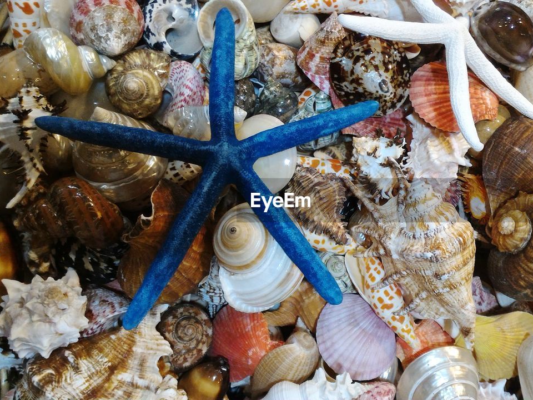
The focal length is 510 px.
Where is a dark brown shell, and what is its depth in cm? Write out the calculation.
Pixel: (152, 242)
Edges: (160, 303), (171, 182)
Size in pixels = sqrt((171 - 160)^2 + (303 - 182)^2) = 121 px
Physical size ≈ 4.7 cm
Distance = focal length * physical size / size in pixels = 510 * 4.7 / 121 = 19.8 cm
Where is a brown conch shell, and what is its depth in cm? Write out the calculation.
Pixel: (422, 249)
Edges: (389, 159), (472, 333)
Size in pixels = sqrt((472 - 389)^2 + (333 - 159)^2) = 193 px
Physical size ≈ 8.2 cm
Distance = focal length * physical size / size in pixels = 510 * 8.2 / 193 = 21.7 cm
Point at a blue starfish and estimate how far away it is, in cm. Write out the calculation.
Pixel: (217, 171)
Edges: (38, 125), (371, 114)
Size in pixels = sqrt((371 - 38)^2 + (125 - 114)^2) = 333 px
Physical size ≈ 11.7 cm
Distance = focal length * physical size / size in pixels = 510 * 11.7 / 333 = 17.9 cm
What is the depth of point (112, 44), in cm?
21.2
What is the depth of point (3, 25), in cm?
22.5
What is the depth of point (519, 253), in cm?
22.5
